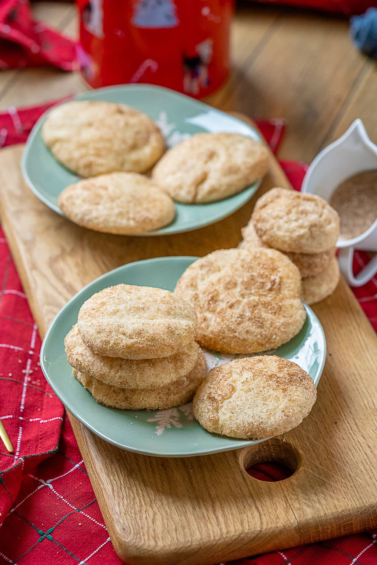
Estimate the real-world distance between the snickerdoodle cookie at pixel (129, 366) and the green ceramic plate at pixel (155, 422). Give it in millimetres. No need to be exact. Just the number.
40
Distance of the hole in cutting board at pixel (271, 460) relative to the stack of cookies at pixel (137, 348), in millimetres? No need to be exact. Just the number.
123
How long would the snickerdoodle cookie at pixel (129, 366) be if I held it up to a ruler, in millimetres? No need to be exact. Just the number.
73
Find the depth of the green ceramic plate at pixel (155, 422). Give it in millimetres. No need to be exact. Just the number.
509
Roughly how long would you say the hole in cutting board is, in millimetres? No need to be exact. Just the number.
38
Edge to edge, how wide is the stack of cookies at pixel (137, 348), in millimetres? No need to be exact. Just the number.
82
